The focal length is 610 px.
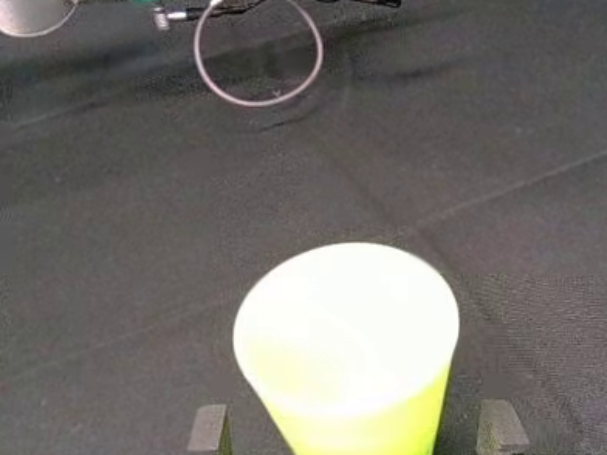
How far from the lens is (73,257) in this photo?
1.139ft

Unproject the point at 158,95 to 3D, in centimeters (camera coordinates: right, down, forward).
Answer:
(-11.4, -10.4, 49.0)

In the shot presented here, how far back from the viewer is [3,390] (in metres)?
0.280

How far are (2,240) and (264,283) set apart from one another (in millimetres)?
250

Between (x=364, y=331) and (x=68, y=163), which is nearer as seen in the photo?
(x=364, y=331)

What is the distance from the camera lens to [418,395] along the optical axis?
15.1cm

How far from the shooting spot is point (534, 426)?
224 millimetres

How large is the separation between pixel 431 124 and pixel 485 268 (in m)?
0.135

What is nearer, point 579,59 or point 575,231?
point 575,231

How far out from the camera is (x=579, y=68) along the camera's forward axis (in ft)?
1.382

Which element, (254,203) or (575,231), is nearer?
(575,231)

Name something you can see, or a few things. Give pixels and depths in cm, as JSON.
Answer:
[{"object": "cup", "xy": [353, 375], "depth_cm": 20.1}]

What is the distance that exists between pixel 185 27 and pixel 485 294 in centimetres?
42.9

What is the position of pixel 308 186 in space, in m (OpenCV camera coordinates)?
(0.003, -0.024, 0.365)

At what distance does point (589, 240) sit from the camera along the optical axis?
0.295 meters

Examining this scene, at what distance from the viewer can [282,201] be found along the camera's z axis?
357 mm

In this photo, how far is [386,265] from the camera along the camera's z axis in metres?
0.188

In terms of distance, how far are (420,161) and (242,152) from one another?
11.7 cm
